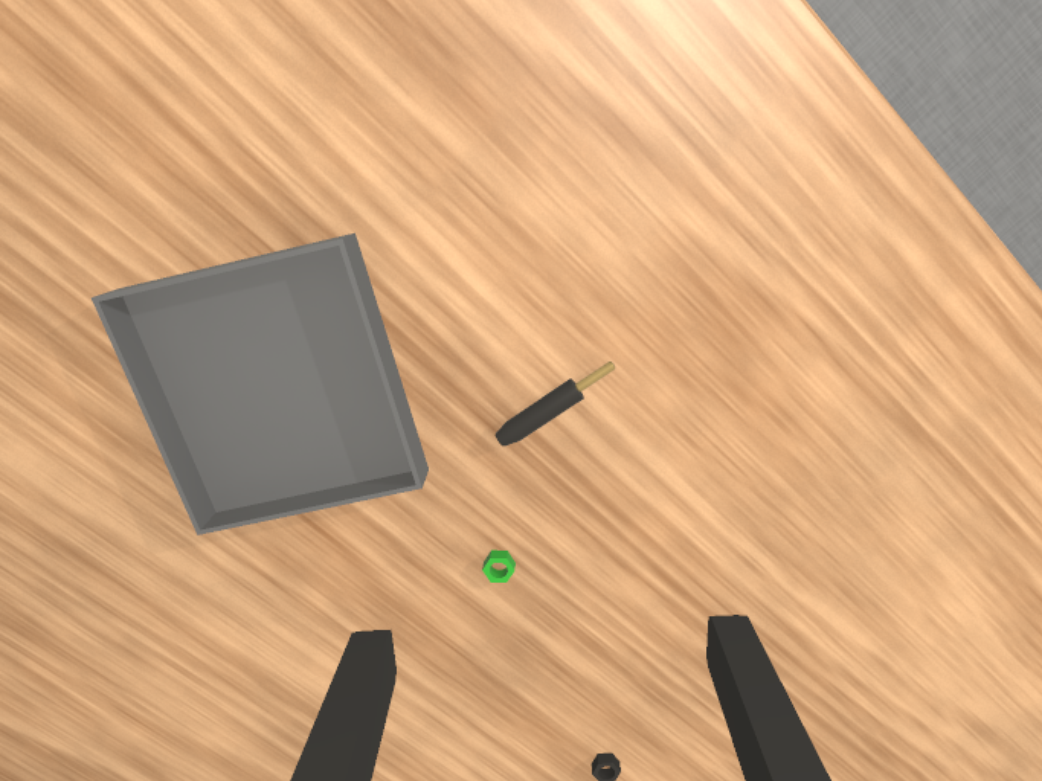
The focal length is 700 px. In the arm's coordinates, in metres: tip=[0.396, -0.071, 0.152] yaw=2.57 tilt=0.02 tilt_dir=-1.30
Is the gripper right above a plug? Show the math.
Plug: at (548, 408)
Where the gripper would land: (547, 376)
Offset right in the picture ≈ 0.000 m
Offset up in the picture ≈ -0.011 m
Picture right, in the arm's axes = (cos(yaw), sin(yaw)) = (cos(2.57), sin(2.57)) = (-0.841, 0.541)
Picture up, in the arm's axes = (-sin(yaw), cos(yaw)) = (-0.541, -0.841)
Move = offset right × picture right + offset up × picture up = 0.000 × (-0.841, 0.541) + (-0.011) × (-0.541, -0.841) = (0.006, 0.009) m
Goal = tip + move = (0.396, -0.071) + (0.006, 0.009) = (0.402, -0.062) m
Length of the move = √(0.006² + 0.009²) = 0.011 m
Lined up (within 0.02 m)? 0.011 < 0.02, so yes
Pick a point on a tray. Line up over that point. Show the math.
Tray: at (269, 385)
Where the gripper would land: (547, 376)
Offset right in the picture ≈ -0.116 m
Offset up in the picture ≈ 0.001 m
Picture right, in the arm's axes = (cos(yaw), sin(yaw)) = (cos(2.57), sin(2.57)) = (-0.841, 0.541)
Picture up, in the arm's axes = (-sin(yaw), cos(yaw)) = (-0.541, -0.841)
Move = offset right × picture right + offset up × picture up = -0.116 × (-0.841, 0.541) + 0.001 × (-0.541, -0.841) = (0.097, -0.064) m
Goal = tip + move = (0.396, -0.071) + (0.097, -0.064) = (0.493, -0.135) m
Length of the move = √(0.097² + (-0.064)²) = 0.116 m
Lined up already (within 0.02 m)? 0.116 ≥ 0.02, so no
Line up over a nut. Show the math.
Nut: at (498, 574)
Where the gripper would land: (547, 376)
Offset right in the picture ≈ -0.026 m
Offset up in the picture ≈ -0.094 m
Picture right, in the arm's axes = (cos(yaw), sin(yaw)) = (cos(2.57), sin(2.57)) = (-0.841, 0.541)
Picture up, in the arm's axes = (-sin(yaw), cos(yaw)) = (-0.541, -0.841)
Move = offset right × picture right + offset up × picture up = -0.026 × (-0.841, 0.541) + (-0.094) × (-0.541, -0.841) = (0.073, 0.065) m
Goal = tip + move = (0.396, -0.071) + (0.073, 0.065) = (0.469, -0.006) m
Length of the move = √(0.073² + 0.065²) = 0.098 m
Lined up already (within 0.02 m)? 0.098 ≥ 0.02, so no
